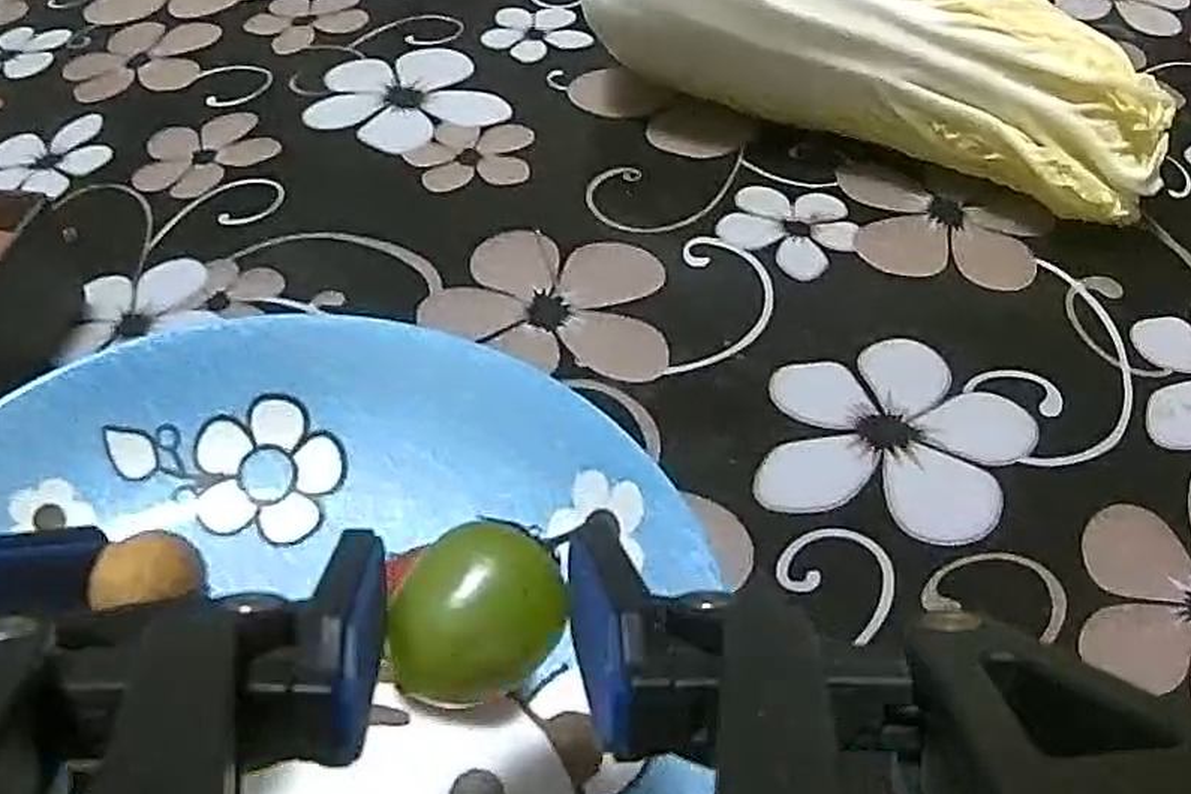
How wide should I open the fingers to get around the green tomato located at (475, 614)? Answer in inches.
Approximately 1.0 inches.
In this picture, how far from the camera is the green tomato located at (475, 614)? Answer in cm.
Roughly 13.3 centimetres.
